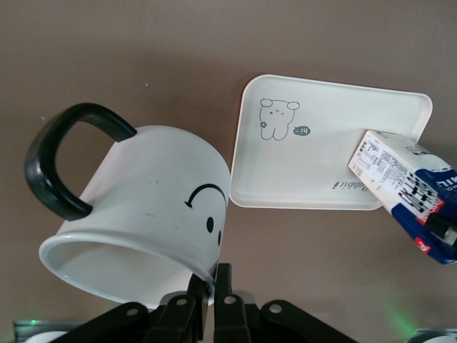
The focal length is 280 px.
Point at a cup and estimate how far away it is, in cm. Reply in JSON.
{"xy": [143, 228], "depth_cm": 12.0}
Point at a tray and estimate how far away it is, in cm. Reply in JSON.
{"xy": [302, 128], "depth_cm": 42.4}
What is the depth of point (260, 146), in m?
0.428
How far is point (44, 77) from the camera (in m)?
0.342
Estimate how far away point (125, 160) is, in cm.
15.1
